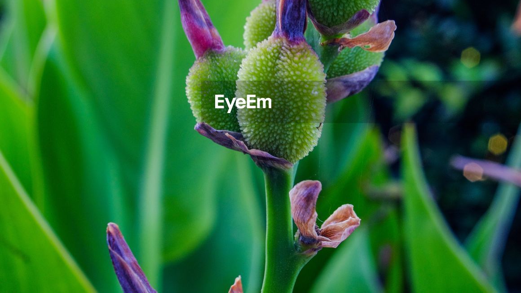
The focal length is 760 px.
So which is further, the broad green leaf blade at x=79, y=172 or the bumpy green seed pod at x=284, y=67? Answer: broad green leaf blade
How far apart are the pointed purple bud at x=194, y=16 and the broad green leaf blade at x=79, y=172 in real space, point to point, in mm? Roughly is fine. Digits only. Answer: 140
